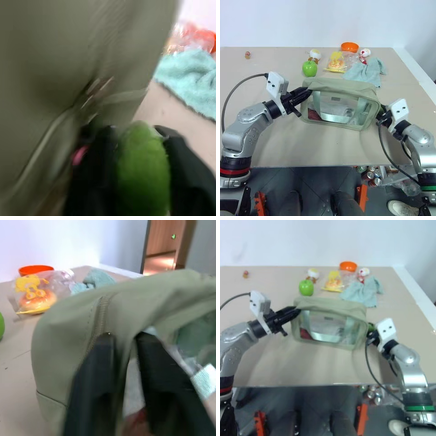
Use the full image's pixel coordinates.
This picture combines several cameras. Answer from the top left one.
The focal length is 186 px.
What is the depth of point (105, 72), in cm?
8.2
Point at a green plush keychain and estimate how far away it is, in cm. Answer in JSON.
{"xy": [142, 171], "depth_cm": 6.3}
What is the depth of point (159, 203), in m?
0.06
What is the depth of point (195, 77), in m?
0.31
